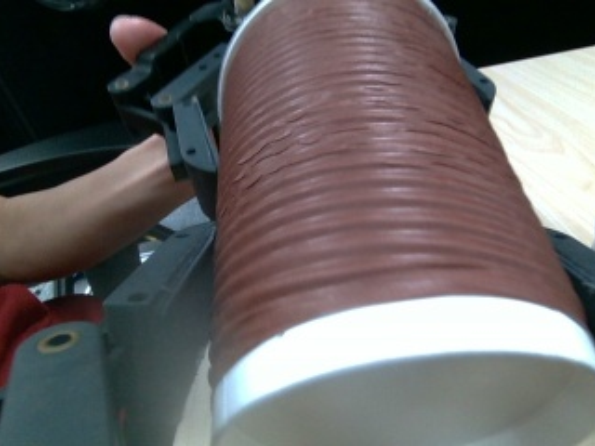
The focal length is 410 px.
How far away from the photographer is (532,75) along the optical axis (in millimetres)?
422

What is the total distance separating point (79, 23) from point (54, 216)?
1044mm

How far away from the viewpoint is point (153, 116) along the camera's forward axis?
0.471ft

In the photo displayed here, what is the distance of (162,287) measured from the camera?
66 millimetres

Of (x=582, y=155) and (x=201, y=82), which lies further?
(x=582, y=155)

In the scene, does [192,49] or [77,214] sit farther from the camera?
[77,214]

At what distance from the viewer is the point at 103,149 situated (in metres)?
0.40

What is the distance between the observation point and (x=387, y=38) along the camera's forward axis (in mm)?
77

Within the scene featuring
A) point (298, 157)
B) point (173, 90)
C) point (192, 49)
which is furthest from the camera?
point (192, 49)

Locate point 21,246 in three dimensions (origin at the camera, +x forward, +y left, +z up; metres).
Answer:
(0.333, 0.216, -0.018)

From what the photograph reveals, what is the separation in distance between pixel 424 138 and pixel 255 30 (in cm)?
5.5

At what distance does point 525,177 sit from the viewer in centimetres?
27.0

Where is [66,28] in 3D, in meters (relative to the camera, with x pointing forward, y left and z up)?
(1.136, 0.623, 0.526)

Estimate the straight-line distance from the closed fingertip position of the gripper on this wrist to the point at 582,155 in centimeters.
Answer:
25.8

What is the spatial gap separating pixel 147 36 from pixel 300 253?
145 mm

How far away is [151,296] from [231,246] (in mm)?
14

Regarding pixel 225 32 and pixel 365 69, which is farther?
pixel 225 32

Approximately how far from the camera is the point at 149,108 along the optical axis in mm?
148

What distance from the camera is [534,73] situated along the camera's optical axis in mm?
427

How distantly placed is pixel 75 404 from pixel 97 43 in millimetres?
1334

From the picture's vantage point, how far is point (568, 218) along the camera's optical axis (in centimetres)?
22.6

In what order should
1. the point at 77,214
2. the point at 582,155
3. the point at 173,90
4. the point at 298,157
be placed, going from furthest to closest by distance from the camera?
the point at 77,214 → the point at 582,155 → the point at 173,90 → the point at 298,157

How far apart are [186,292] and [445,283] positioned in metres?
0.04

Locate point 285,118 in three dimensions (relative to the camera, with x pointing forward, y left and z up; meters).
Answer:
(0.070, 0.002, 0.018)

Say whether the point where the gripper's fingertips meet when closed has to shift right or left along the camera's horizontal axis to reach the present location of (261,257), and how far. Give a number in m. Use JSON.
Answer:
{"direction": "left", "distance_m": 0.023}

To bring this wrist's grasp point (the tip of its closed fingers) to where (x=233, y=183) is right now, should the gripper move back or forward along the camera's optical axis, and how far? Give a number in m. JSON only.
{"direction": "back", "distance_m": 0.039}

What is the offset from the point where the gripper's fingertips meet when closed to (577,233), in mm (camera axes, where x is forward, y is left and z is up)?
(103, -140, 1)
